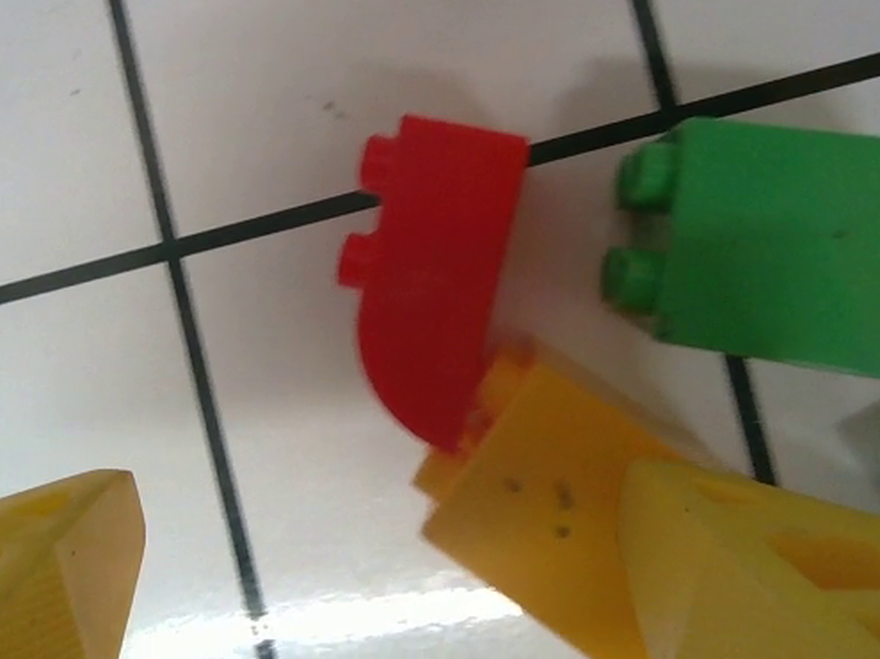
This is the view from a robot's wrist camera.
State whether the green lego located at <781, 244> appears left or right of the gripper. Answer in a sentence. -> Horizontally, the green lego located at <781, 244> is offset from the gripper to the right.
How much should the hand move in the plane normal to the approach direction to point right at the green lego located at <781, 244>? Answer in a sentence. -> It's 5.4 centimetres right and 3.1 centimetres up in the gripper's frame.
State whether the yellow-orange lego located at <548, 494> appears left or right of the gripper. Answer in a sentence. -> Horizontally, the yellow-orange lego located at <548, 494> is offset from the gripper to the right.
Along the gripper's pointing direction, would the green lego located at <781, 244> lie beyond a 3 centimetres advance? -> no
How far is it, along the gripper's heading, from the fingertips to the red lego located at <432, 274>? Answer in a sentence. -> The axial distance from the jaws to the red lego located at <432, 274> is 2.2 centimetres.
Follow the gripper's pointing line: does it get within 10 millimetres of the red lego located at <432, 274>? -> no
